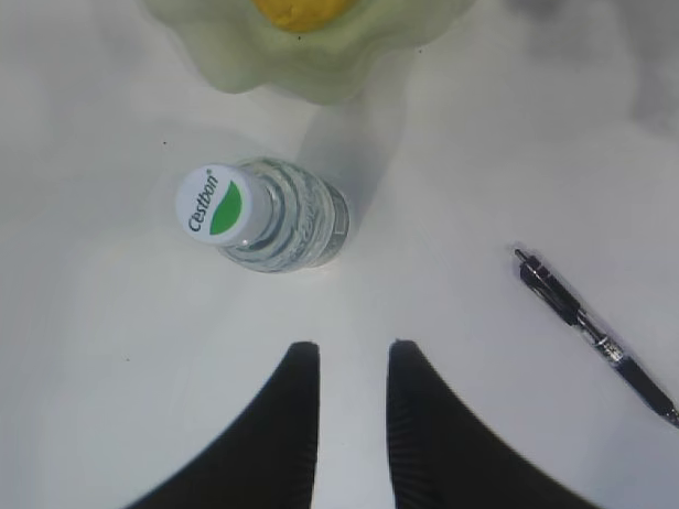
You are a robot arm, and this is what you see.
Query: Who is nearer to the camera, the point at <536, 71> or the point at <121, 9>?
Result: the point at <536, 71>
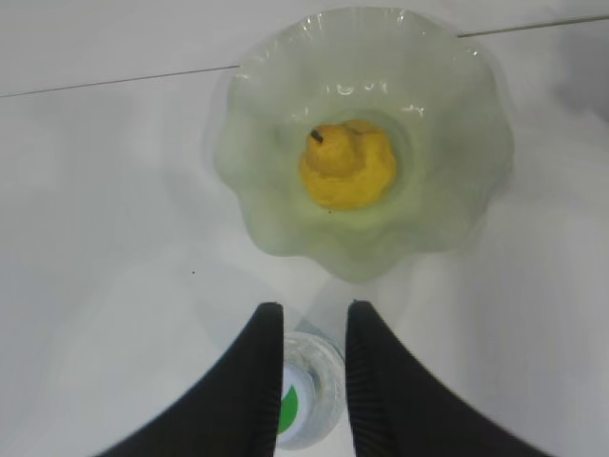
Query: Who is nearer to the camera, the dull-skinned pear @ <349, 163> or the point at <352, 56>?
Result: the dull-skinned pear @ <349, 163>
